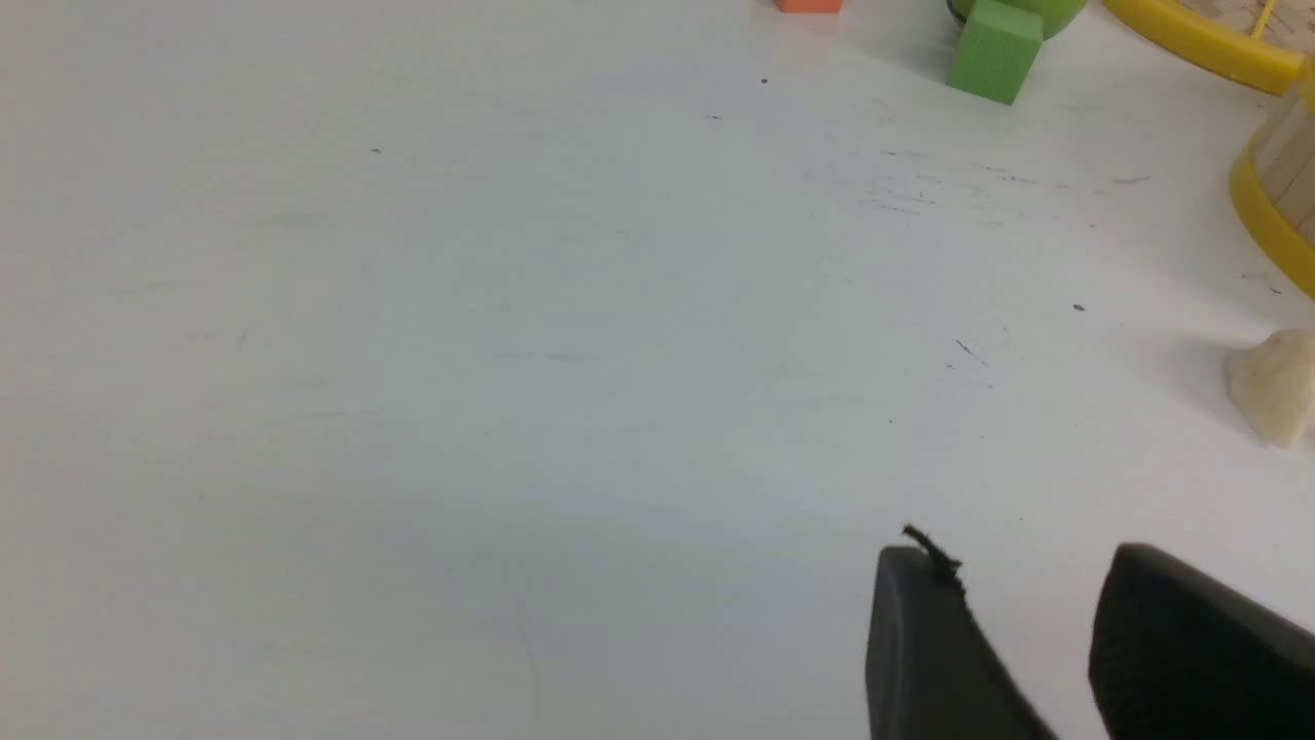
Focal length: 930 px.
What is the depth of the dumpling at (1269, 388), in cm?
32.7
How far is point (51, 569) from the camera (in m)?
0.206
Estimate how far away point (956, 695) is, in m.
0.080
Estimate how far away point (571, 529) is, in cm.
23.8
